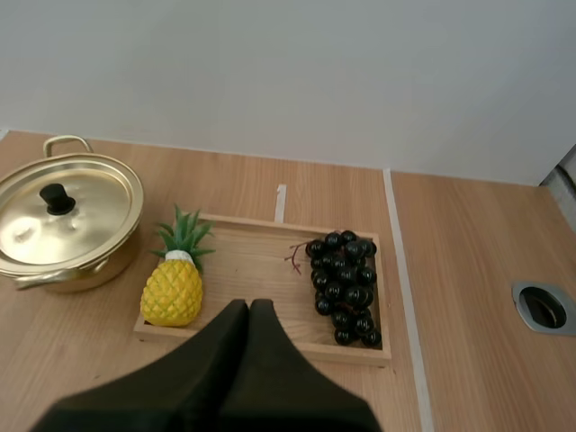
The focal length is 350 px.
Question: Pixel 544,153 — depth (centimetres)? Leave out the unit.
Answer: 52.2

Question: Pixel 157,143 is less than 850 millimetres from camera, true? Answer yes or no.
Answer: yes

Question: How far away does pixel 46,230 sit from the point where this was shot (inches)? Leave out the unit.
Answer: 14.0

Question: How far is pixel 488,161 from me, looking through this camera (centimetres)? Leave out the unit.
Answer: 54.0

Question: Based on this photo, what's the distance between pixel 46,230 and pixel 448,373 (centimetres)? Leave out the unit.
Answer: 44.5

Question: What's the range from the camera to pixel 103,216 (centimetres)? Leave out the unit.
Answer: 37.6

